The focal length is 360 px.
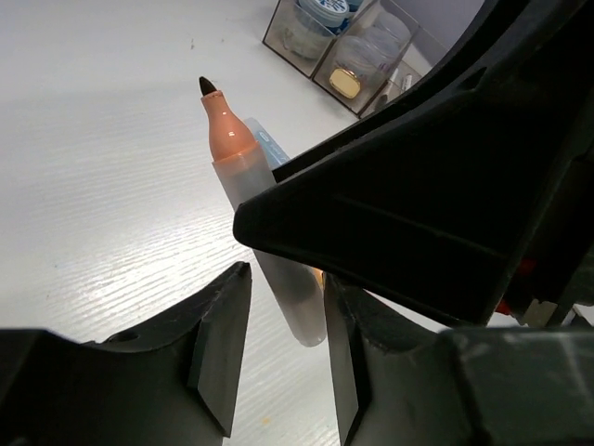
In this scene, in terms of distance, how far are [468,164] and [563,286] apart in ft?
0.141

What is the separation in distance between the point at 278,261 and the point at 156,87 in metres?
0.301

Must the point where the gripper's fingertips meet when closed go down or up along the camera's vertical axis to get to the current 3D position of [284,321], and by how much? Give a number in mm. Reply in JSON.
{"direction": "down", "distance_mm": 61}

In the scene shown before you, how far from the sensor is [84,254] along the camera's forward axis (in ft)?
0.836

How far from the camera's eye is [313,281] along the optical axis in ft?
0.441

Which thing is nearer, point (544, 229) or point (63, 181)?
point (544, 229)

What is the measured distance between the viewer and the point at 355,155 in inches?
3.86

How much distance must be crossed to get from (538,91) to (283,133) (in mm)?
342

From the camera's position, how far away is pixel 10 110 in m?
0.278

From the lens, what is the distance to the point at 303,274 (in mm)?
131

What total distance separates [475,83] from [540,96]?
1.4cm

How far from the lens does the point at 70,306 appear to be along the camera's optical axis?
236 mm

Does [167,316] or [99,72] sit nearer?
[167,316]

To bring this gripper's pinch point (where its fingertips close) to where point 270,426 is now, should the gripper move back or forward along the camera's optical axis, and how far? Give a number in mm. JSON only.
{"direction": "forward", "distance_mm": 108}

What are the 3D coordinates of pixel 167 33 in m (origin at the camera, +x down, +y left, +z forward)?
(-0.213, 0.145, 0.395)

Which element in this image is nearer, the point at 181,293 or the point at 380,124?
the point at 380,124

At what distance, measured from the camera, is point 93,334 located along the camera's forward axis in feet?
0.771

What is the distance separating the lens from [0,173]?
254 mm

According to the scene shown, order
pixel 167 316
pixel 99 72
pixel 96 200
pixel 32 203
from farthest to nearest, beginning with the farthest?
pixel 99 72, pixel 96 200, pixel 32 203, pixel 167 316

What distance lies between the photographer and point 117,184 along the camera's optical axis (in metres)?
0.289

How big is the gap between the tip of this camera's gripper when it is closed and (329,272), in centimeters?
4.0

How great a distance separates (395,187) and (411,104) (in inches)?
1.41

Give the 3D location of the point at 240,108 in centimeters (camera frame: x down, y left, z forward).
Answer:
(-13.0, 6.4, 39.3)

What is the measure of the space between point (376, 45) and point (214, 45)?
21.0cm

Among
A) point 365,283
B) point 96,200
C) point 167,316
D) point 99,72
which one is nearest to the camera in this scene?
point 167,316

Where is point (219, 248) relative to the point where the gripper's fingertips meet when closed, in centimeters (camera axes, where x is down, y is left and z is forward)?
(0.1, 6.1, 15.5)

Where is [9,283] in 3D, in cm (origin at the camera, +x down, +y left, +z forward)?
(3.5, 18.3, 22.7)
